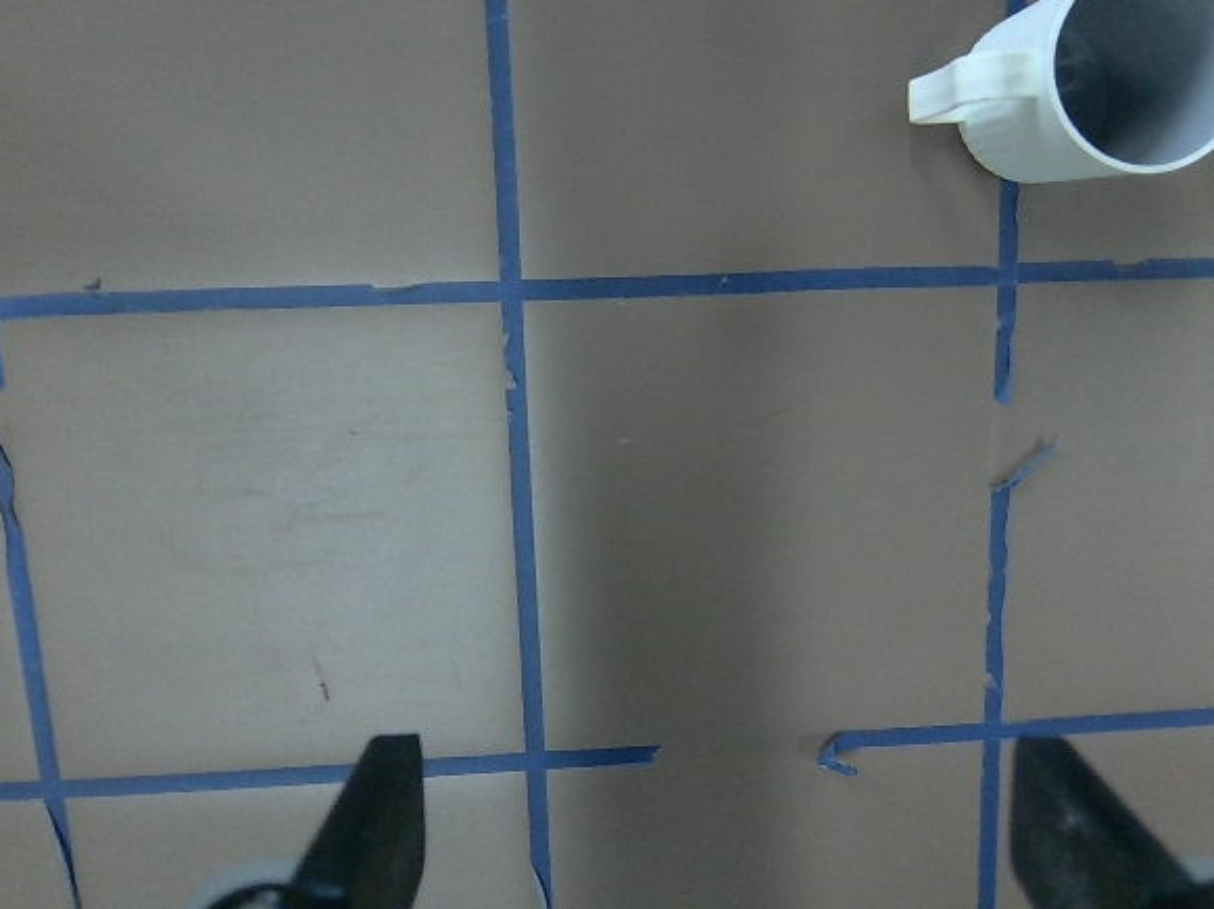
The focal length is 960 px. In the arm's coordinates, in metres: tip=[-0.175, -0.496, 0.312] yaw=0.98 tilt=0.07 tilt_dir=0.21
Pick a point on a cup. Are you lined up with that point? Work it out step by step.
Cup: pixel (1114, 76)
Going straight down, the gripper lands at: (628, 429)
Offset right in the picture ~ 0.229 m
Offset up in the picture ~ 0.167 m
Picture right, in the arm's axes = (cos(yaw), sin(yaw)) = (cos(0.98), sin(0.98)) = (0.557, 0.830)
Picture up, in the arm's axes = (-sin(yaw), cos(yaw)) = (-0.830, 0.557)
Move = offset right * picture right + offset up * picture up = 0.229 * (0.557, 0.830) + 0.167 * (-0.830, 0.557) = (-0.011, 0.283) m
Target = tip + move = (-0.175, -0.496) + (-0.011, 0.283) = (-0.186, -0.213) m
Distance to move = sqrt((-0.011)**2 + 0.283**2) = 0.283 m
Lined up (within 0.02 m)? 0.283 >= 0.02, so no
